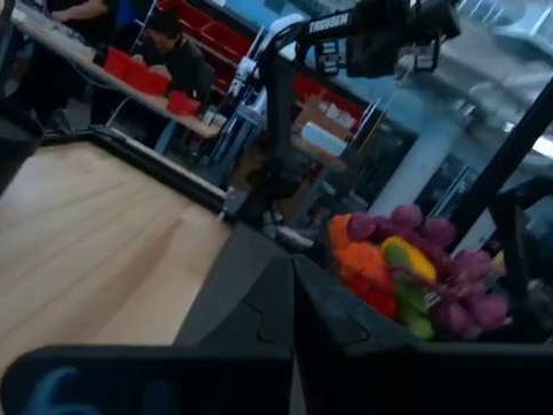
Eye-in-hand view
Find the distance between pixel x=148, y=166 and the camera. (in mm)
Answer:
751 millimeters
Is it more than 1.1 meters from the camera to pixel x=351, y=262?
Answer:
no
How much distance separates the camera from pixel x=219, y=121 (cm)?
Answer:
237.5 centimeters
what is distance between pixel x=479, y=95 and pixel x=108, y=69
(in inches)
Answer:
155.5 inches
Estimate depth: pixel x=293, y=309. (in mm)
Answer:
75 millimeters
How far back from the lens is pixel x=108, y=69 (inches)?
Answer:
79.0 inches
